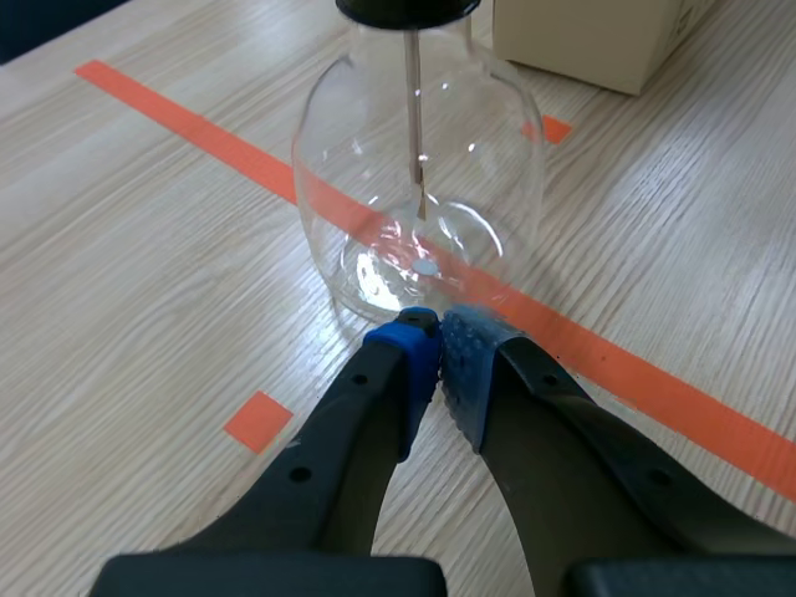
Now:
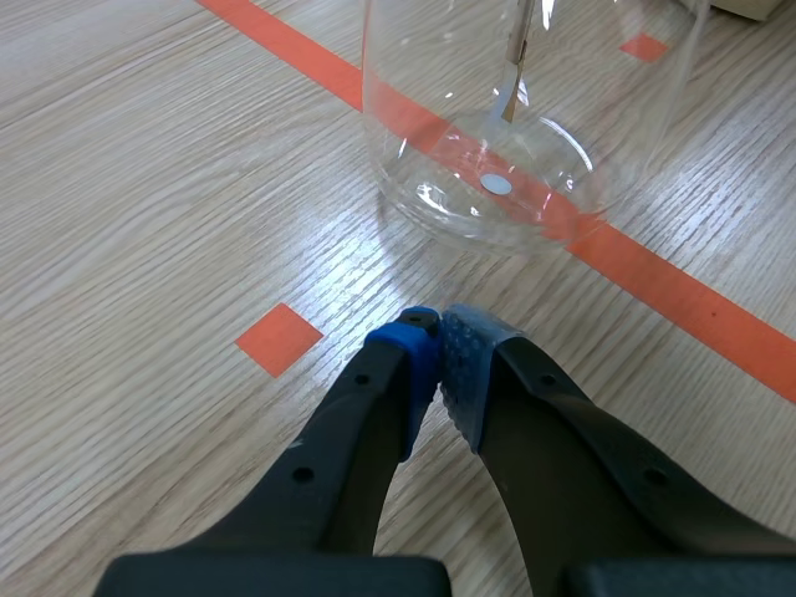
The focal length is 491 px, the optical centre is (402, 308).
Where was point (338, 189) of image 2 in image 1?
[297, 286]
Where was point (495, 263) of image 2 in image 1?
hidden
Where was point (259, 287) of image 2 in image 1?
[239, 379]
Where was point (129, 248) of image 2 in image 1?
[131, 357]
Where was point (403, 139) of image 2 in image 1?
[345, 237]
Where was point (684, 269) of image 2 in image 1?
[579, 322]
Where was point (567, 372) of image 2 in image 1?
hidden
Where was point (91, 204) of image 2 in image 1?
[95, 322]
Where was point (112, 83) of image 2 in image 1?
[102, 211]
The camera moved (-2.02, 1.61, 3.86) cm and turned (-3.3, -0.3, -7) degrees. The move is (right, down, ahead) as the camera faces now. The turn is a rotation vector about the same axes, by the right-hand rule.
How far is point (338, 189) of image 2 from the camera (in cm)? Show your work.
In image 1: (297, 286)
Lens distortion: small
With the camera's turn undone = (297, 286) rotated by (3.3, 0.3, 7) degrees = (304, 245)
Shift in y = 245 - 189 = 56 px
Pixels from centre = 245 - 308 = -63 px
Depth = (focal length · move down - pixels from centre · move ahead) / shift = (491 · 1.61 - (-63) · 3.86) / 56 = (790.51 - (-243.18)) / 56 = 1033.69 / 56 = 18.5 cm
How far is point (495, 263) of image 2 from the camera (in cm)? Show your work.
In image 1: hidden, so can't triangulate
Depth ≈ 16.3 cm
